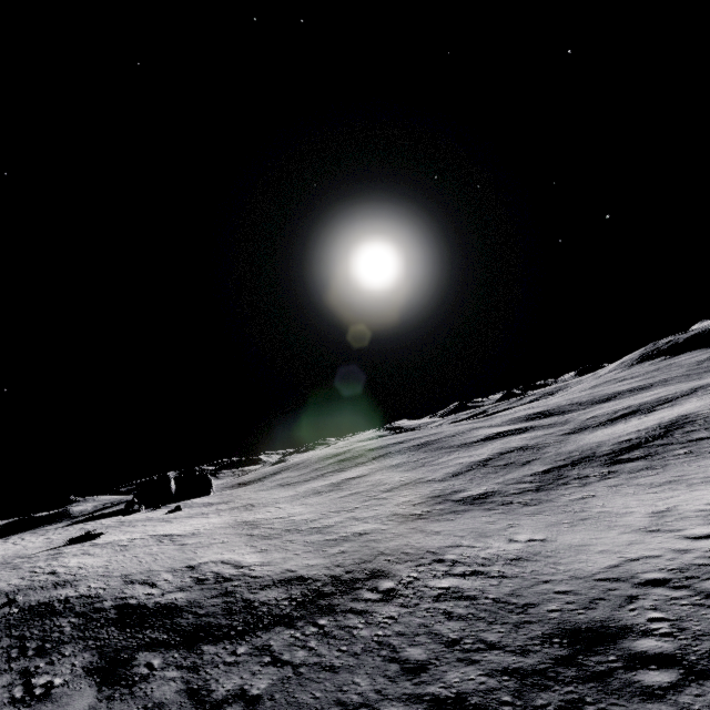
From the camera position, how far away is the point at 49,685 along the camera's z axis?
1717cm

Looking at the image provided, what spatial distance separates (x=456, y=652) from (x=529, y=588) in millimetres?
5154

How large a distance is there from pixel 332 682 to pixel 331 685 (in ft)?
0.38

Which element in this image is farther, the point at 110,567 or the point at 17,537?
the point at 17,537

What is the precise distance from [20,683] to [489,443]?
62747mm

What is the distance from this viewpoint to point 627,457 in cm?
3256

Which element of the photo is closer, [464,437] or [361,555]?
[361,555]

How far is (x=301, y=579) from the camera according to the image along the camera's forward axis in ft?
79.3

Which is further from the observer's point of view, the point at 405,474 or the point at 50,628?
the point at 405,474

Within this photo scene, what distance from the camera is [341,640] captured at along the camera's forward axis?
1669 cm

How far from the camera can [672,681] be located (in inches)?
401

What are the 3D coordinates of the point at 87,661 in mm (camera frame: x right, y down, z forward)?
(-14080, 16120, 18656)

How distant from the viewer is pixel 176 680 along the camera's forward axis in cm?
1641

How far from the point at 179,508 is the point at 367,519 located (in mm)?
49065

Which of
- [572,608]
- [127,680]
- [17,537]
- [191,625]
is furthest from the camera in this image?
[17,537]

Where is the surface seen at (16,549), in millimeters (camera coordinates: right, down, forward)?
(-40694, 23377, 42625)

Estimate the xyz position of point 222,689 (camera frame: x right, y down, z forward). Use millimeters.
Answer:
(-5710, 14405, 15289)

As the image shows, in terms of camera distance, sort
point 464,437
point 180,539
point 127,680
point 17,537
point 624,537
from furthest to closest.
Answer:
1. point 464,437
2. point 17,537
3. point 180,539
4. point 624,537
5. point 127,680

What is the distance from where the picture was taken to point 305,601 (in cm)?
2109

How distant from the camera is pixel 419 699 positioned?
12.3 m

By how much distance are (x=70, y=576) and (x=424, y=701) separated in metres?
31.0

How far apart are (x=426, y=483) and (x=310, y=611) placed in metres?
28.0

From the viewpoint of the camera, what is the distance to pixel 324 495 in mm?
56844
